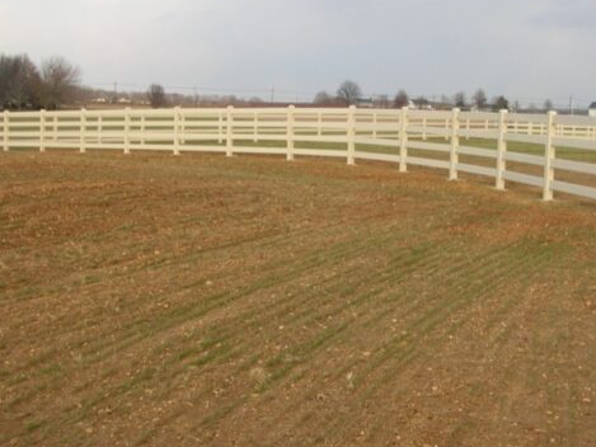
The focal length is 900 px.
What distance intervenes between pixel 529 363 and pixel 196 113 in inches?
872

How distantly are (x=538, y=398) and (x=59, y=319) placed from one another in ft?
12.8

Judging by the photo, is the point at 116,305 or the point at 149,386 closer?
the point at 149,386

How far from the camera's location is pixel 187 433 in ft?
16.5

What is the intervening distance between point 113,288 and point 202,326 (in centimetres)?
163

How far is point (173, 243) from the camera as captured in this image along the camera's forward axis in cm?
1067

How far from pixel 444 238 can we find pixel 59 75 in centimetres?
6254

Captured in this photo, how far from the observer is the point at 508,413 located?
5263 mm

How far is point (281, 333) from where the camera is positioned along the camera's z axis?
692 centimetres

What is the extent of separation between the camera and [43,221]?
11478mm

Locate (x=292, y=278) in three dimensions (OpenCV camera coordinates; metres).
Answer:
(-0.05, 0.54, 8.85)

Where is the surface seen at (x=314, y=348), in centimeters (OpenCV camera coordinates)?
(12, 91, 654)

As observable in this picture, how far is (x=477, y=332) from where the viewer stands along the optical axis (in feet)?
22.9

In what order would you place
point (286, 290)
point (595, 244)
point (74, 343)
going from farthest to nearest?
point (595, 244) > point (286, 290) > point (74, 343)

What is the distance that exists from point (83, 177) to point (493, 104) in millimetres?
40927

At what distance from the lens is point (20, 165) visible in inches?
697

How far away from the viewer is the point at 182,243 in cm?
1070

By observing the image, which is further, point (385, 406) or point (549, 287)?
point (549, 287)

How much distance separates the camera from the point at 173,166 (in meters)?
20.7

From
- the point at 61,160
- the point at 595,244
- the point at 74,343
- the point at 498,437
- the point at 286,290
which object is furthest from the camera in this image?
the point at 61,160

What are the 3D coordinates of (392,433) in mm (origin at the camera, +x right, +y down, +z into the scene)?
(522, 1166, 4970)

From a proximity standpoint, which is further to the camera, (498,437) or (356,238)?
(356,238)

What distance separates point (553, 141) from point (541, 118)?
102cm
